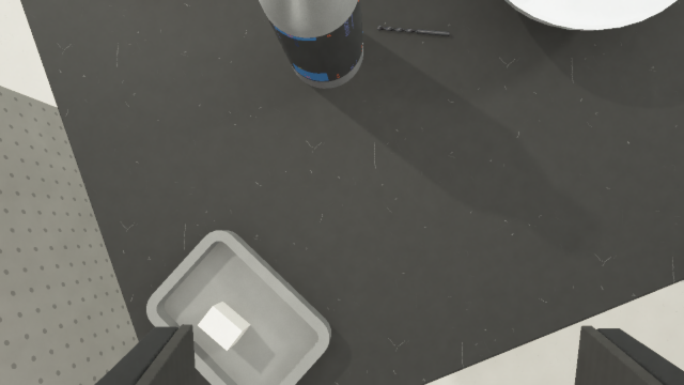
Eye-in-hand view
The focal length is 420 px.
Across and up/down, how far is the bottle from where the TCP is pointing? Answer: 2 cm to the left, 10 cm up.
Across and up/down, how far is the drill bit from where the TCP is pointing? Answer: 5 cm to the right, 12 cm up.
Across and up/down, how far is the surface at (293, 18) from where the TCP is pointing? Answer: 3 cm to the left, 10 cm up.
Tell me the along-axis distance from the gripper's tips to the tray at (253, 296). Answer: Around 22 cm.
